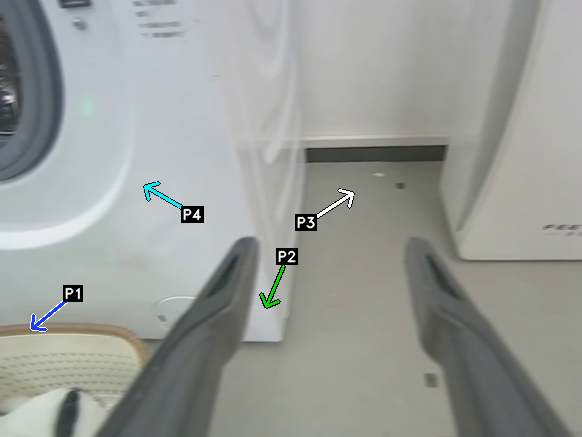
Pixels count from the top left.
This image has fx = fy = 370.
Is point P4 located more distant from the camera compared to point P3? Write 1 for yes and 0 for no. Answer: 0
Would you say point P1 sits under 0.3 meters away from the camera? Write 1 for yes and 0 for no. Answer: 0
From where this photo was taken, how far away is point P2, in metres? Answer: 0.492 meters
